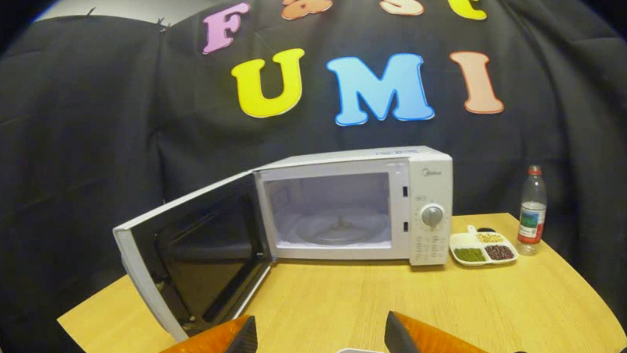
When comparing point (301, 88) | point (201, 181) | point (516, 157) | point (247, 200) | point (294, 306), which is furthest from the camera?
point (201, 181)

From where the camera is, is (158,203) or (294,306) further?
(158,203)

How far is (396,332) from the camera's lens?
102 mm

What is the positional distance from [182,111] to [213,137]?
0.780 ft

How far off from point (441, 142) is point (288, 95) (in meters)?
0.591

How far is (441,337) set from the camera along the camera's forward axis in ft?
0.283

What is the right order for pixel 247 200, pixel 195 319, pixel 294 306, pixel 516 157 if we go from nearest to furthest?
1. pixel 195 319
2. pixel 294 306
3. pixel 247 200
4. pixel 516 157

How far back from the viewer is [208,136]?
1.031 m

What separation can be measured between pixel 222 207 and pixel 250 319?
1.000 ft

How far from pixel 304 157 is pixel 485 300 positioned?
549 millimetres

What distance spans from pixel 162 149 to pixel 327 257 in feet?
3.261

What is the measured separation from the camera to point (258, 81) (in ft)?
3.163

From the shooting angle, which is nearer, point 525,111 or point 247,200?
point 247,200

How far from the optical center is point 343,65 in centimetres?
86.6

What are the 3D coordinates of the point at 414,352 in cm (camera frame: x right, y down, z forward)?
(4.4, 8.3, 7.7)

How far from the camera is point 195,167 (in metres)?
1.051

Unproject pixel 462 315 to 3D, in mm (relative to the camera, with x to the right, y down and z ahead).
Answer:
(225, 227, 277)

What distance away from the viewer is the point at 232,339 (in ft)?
0.312

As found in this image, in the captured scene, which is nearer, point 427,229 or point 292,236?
point 427,229

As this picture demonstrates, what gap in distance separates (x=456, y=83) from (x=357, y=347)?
3.062 ft

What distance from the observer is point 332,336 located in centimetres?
29.8

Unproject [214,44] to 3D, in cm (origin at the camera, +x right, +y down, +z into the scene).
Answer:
(-46.2, -74.7, 99.4)

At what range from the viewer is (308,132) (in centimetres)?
94.3
